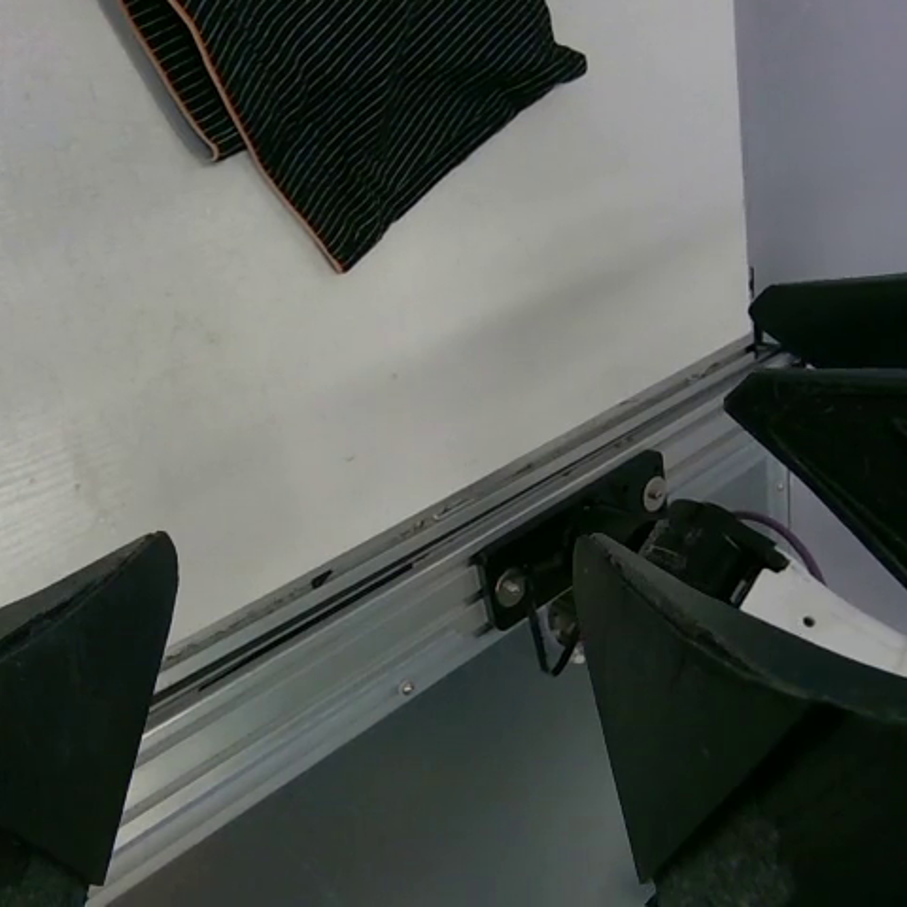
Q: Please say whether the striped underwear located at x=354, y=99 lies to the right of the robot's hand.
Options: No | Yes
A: No
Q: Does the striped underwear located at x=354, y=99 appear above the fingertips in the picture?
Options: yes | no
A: yes
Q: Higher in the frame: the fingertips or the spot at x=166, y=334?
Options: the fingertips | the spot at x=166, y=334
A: the spot at x=166, y=334
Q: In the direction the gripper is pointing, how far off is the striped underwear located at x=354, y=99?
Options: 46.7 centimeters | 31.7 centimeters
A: 31.7 centimeters
